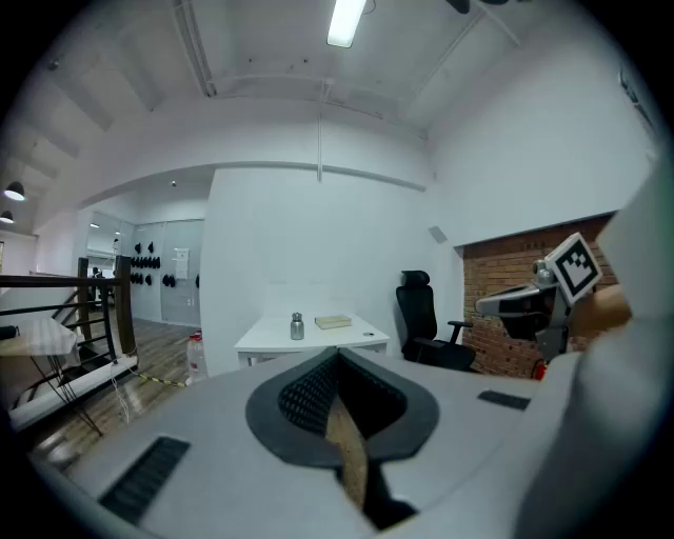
the spot at 351,326 distance to camera	3 ft.
range to the spot at 373,284	5 ft.
estimated depth of the spot at 313,287	4 ft.
